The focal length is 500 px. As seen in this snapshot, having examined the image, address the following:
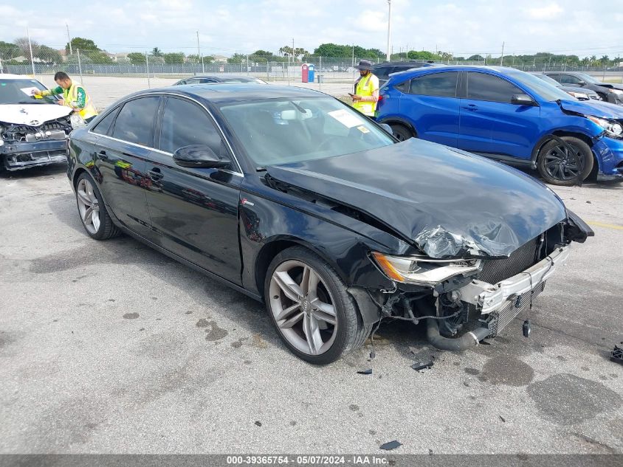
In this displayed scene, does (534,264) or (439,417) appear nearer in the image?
(439,417)

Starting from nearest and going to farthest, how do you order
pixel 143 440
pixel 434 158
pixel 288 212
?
pixel 143 440 < pixel 288 212 < pixel 434 158

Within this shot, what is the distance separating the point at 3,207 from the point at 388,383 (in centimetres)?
625

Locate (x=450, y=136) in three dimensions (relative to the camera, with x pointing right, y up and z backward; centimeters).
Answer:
(233, 163, -847)

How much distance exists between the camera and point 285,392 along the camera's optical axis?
2910 millimetres

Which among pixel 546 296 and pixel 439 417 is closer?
pixel 439 417

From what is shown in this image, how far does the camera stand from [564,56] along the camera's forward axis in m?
44.4

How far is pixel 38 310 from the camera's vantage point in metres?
3.97

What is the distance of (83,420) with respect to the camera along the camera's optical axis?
270 centimetres

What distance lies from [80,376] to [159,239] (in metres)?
1.53

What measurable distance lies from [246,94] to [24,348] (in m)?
2.50

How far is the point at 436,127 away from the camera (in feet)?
28.3

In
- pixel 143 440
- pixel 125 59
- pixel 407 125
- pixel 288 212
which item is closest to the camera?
pixel 143 440

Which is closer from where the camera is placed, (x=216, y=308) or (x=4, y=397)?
(x=4, y=397)

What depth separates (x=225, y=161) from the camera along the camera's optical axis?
3500 millimetres

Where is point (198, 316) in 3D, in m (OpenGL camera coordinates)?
(-0.85, -0.63, -3.83)

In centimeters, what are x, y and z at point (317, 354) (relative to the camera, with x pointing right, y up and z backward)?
(4, -75, -311)

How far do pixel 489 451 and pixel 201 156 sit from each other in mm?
2471

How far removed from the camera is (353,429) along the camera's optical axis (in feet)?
8.57

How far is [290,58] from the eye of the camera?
4137 centimetres

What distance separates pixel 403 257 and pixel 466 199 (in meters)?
0.67

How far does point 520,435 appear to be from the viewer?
2550 mm

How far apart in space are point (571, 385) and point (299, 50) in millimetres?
79476
